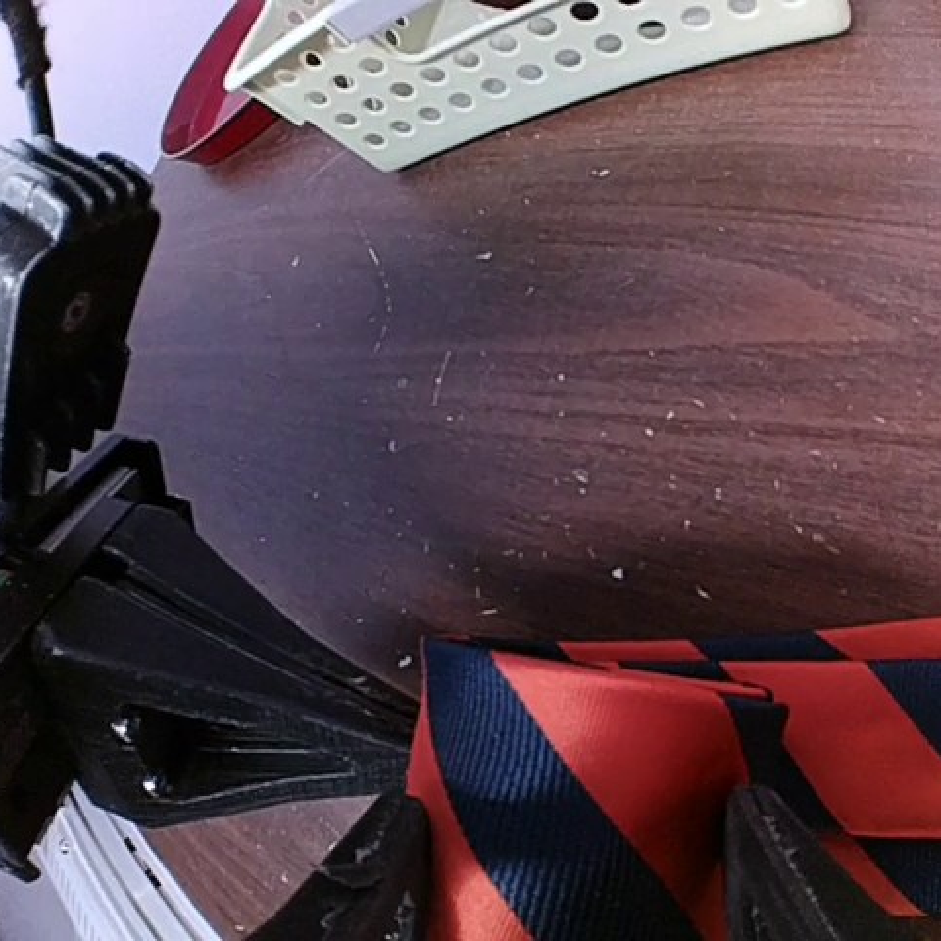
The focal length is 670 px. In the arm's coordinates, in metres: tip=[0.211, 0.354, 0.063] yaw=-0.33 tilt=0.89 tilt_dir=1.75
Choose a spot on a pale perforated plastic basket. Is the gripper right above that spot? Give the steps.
Pale perforated plastic basket: pixel (461, 69)
Going straight down, the gripper lands at: (574, 824)
Gap right in the picture ≈ -0.044 m
Gap up in the picture ≈ 0.209 m
Picture right, in the arm's axes = (cos(yaw), sin(yaw)) = (cos(-0.33), sin(-0.33)) = (0.946, -0.324)
Picture up, in the arm's axes = (-sin(yaw), cos(yaw)) = (0.324, 0.946)
Move = gap right × picture right + gap up × picture up = -0.044 × (0.946, -0.324) + 0.209 × (0.324, 0.946) = (0.026, 0.212) m
Target = tip + move = (0.211, 0.354) + (0.026, 0.212) = (0.237, 0.566) m
Distance to move = √(0.026² + 0.212²) = 0.214 m
Lined up (within 0.02 m)? 0.214 ≥ 0.02, so no
